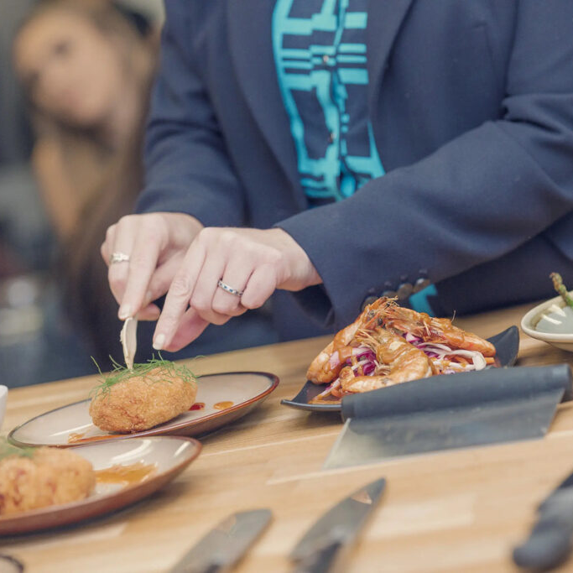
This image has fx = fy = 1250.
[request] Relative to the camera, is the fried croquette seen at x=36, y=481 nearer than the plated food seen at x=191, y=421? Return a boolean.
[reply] True
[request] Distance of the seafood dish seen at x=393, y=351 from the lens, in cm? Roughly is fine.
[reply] The camera is 102 centimeters from the seafood dish seen at x=393, y=351.
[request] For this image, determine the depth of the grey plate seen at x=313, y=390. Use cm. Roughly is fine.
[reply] It's roughly 105 centimeters from the lens.
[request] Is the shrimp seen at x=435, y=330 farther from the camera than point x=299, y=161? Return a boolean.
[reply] False
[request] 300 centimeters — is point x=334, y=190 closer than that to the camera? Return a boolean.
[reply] True
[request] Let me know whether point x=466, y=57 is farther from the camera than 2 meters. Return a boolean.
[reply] False
